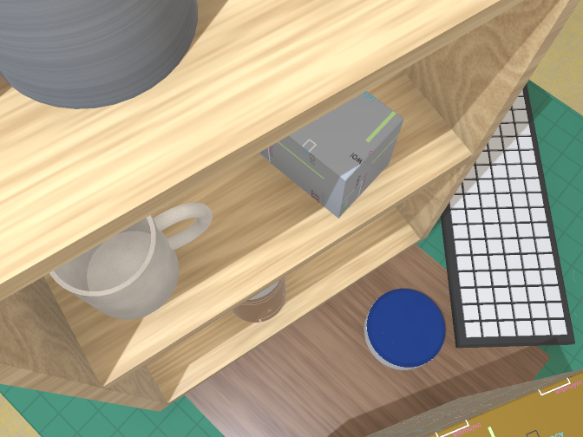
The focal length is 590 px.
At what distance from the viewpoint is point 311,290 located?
0.66 meters

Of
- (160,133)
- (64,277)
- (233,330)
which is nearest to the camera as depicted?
(160,133)

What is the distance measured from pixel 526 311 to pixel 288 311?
0.26m

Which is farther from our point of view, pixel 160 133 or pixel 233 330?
pixel 233 330

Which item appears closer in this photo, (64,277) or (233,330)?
(64,277)

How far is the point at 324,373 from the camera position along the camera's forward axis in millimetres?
643

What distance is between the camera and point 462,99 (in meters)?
0.45

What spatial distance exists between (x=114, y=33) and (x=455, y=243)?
541 millimetres

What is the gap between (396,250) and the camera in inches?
26.67

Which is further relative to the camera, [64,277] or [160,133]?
[64,277]

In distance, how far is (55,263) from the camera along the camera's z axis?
225 millimetres

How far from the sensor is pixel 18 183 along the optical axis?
228 millimetres

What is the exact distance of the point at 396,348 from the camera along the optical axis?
61.6 cm

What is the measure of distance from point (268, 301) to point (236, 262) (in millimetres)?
134

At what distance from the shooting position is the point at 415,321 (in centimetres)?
62.6

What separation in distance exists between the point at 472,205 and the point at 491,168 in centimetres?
5.8

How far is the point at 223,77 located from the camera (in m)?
0.24

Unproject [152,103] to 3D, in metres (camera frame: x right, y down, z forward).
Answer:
(-0.056, -0.047, 0.240)

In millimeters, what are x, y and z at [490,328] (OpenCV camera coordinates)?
(219, 121, 640)

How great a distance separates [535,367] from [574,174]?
0.812 ft

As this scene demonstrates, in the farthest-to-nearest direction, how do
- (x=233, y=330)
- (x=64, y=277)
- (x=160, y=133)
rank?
(x=233, y=330) → (x=64, y=277) → (x=160, y=133)

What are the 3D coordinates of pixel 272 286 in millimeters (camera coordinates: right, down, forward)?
(-17, 63, 542)

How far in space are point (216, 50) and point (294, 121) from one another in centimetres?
4.6
